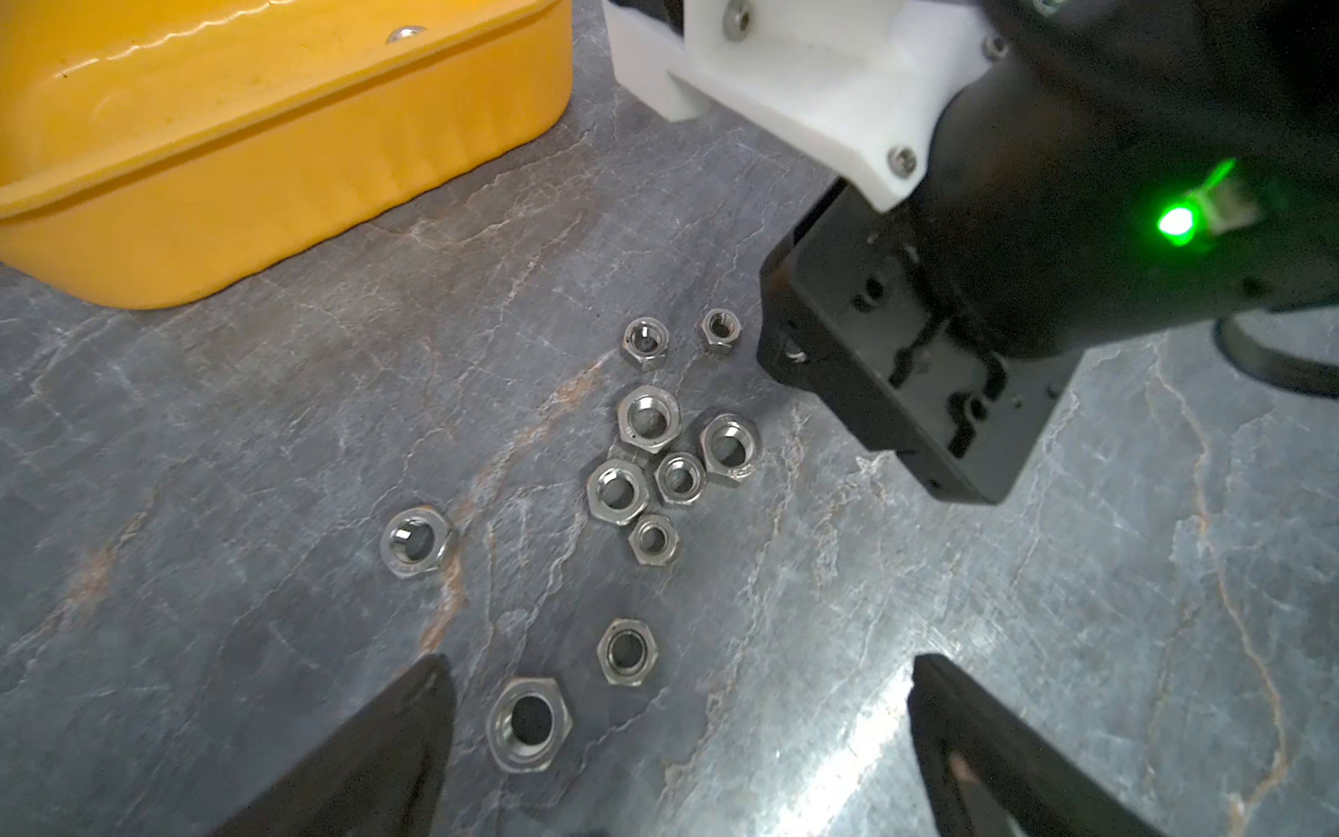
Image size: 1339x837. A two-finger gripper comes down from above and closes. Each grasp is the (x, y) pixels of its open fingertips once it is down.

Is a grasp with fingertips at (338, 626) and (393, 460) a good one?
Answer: No

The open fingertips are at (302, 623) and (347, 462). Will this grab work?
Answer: No

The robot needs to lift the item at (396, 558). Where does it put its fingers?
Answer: [[393, 613], [448, 481]]

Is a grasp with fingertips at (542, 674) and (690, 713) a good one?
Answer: No

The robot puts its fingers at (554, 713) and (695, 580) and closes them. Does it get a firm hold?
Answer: No

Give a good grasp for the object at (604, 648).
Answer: [[557, 626], [699, 668]]

